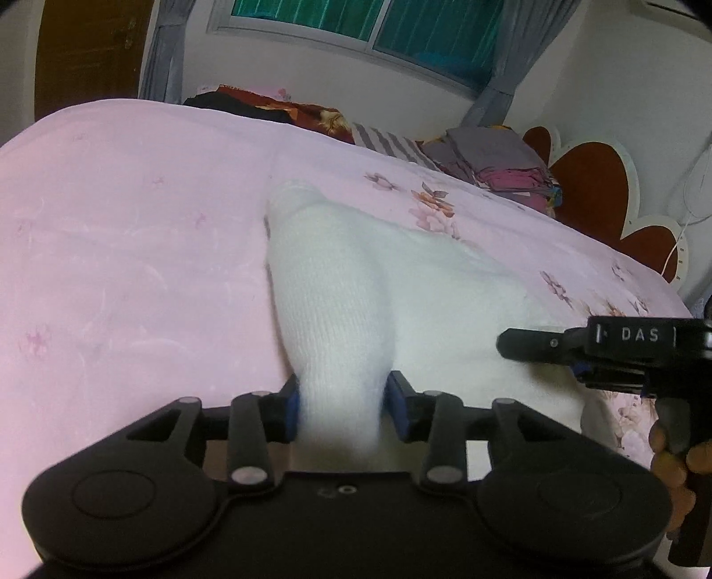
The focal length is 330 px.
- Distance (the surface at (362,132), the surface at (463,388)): 1.659 m
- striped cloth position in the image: (391,143)
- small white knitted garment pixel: (357,290)
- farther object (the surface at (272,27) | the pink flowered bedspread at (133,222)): the surface at (272,27)
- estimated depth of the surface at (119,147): 0.277 m
